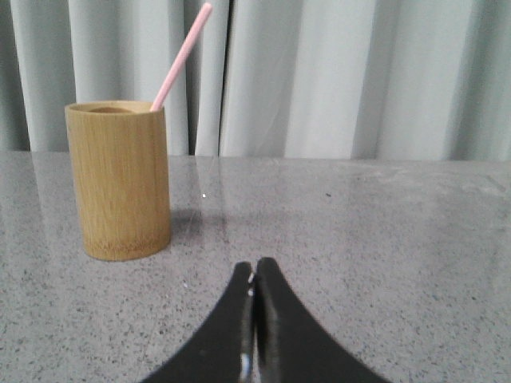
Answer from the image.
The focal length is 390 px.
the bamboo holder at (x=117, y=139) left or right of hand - left
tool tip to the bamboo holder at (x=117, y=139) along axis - 20cm
